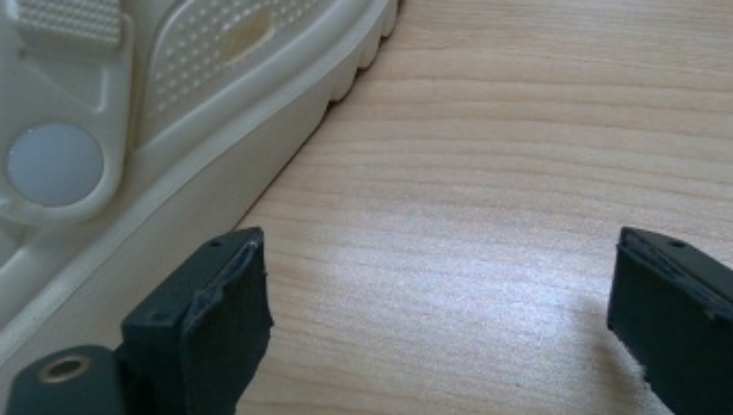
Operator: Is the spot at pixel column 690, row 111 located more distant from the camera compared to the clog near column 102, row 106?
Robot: yes
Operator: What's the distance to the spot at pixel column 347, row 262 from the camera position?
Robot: 13.2cm
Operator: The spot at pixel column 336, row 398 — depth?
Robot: 11.5cm
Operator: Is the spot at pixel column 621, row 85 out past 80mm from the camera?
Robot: yes
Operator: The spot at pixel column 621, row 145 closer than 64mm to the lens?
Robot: no
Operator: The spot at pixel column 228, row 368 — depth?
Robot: 7.7cm
